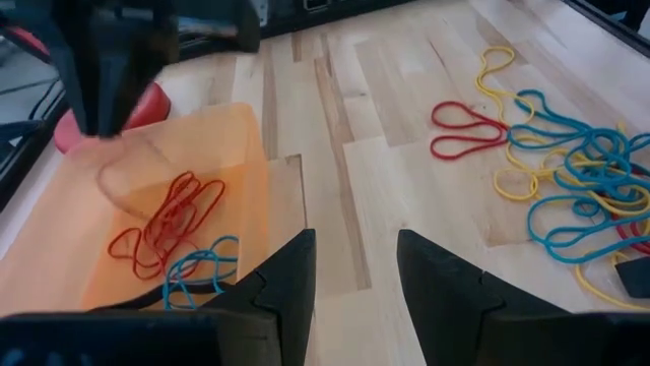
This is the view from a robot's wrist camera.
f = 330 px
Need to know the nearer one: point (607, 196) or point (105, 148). Point (607, 196).
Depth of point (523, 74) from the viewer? Approximately 34.6 cm.
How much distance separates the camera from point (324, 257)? Around 25.7 cm.
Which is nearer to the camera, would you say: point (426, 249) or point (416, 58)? The closer one is point (426, 249).
